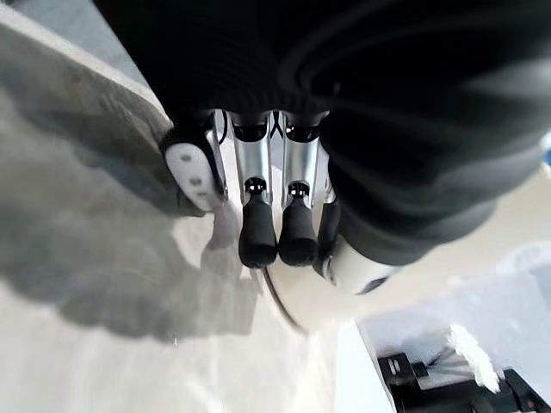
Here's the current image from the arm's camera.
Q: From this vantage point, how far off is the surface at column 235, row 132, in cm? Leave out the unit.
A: 13.1
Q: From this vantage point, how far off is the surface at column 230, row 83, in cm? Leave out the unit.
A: 7.1
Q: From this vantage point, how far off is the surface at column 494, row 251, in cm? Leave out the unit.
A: 14.7
